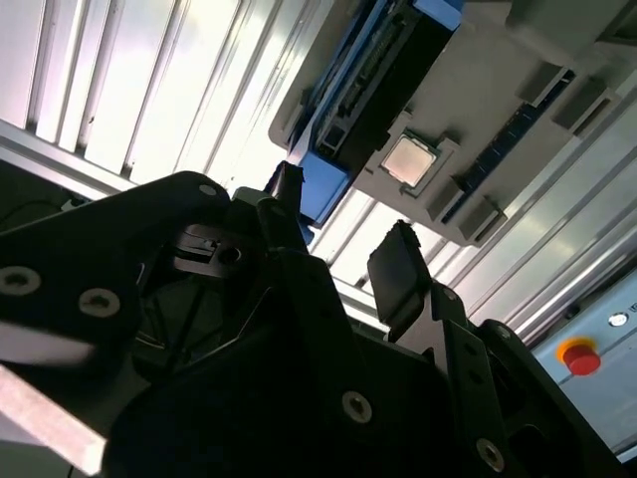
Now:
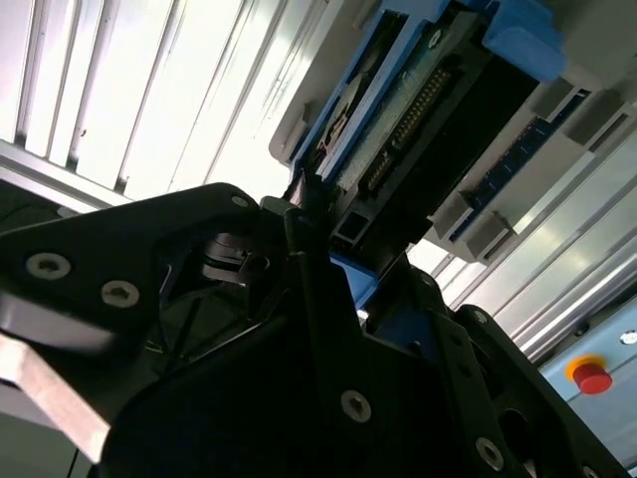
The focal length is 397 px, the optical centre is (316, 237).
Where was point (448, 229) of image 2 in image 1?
[440, 211]
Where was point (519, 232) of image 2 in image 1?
[509, 216]
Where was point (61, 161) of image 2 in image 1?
[70, 147]
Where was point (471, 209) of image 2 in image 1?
[461, 192]
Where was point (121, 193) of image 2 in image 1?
[127, 178]
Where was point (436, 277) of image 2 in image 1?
[430, 261]
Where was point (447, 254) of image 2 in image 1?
[441, 238]
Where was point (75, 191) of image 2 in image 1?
[83, 176]
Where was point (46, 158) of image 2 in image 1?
[55, 144]
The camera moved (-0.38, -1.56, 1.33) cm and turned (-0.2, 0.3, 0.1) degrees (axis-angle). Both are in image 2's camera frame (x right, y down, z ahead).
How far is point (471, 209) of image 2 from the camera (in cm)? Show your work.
Match in image 1: (461, 192)
Lens distortion: small
With the camera's turn undone = (461, 192) rotated by (0.2, -0.3, -0.1) degrees = (459, 190)
Shift in y = 190 − 209 = -19 px
Pixels from centre = 190 − 237 = -47 px
Depth = (focal length × move down − pixels from centre × move ahead) / shift = (397 × (-1.56) − (-47) × 1.33) / (-19) = (-619.32 − (-62.51)) / (-19) = -556.81 / (-19) = 29.3 cm
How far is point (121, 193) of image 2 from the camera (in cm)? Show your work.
Match in image 1: (127, 178)
Lens distortion: small
With the camera's turn undone = (127, 178) rotated by (0.2, -0.3, -0.1) degrees = (124, 177)
Shift in y = 177 − 193 = -16 px
Pixels from centre = 177 − 237 = -60 px
Depth = (focal length × move down − pixels from centre × move ahead) / shift = (397 × (-1.56) − (-60) × 1.33) / (-16) = (-619.32 − (-79.8)) / (-16) = -539.52 / (-16) = 33.7 cm
